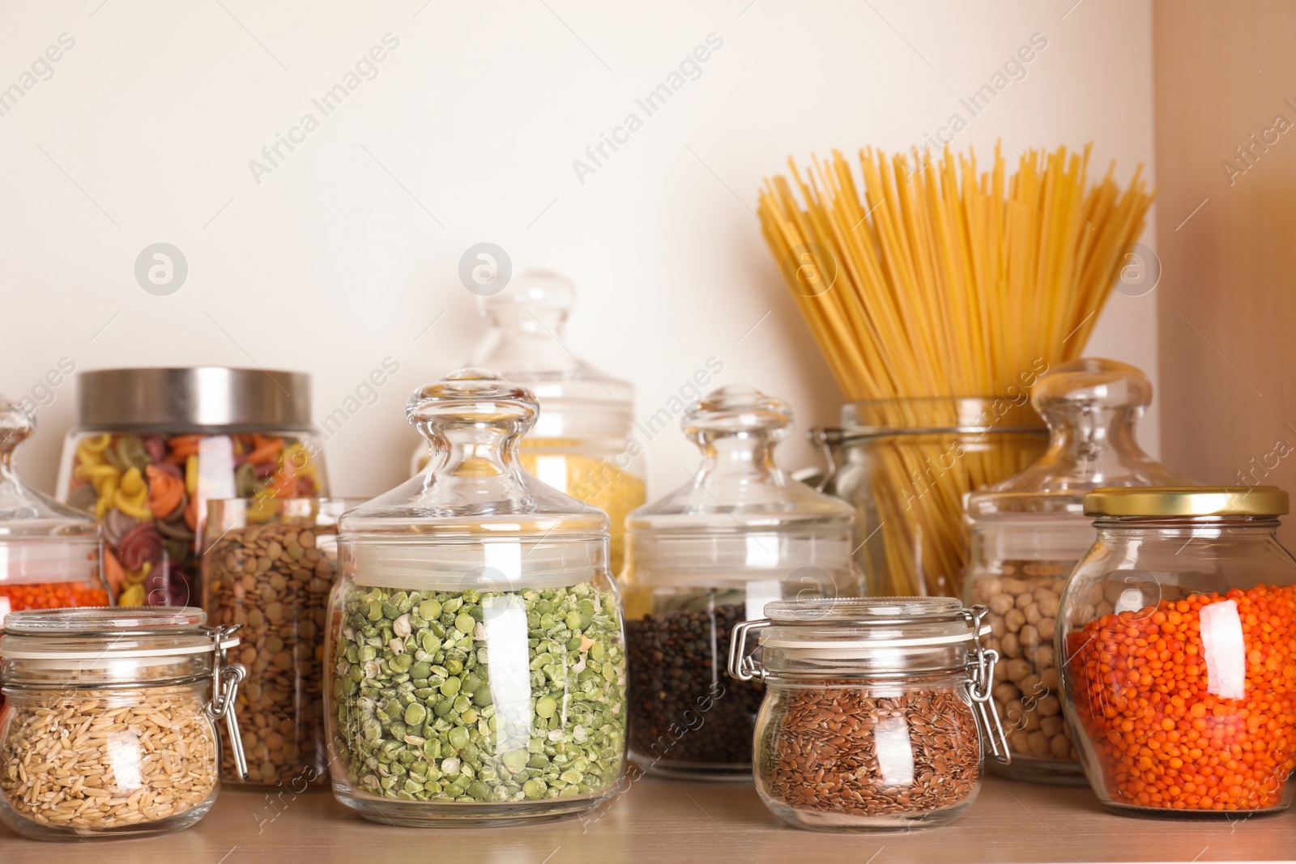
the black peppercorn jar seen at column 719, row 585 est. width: 0.10 metres
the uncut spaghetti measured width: 0.15 metres
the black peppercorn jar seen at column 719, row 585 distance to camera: 0.79 metres
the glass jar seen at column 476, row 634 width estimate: 0.11 metres
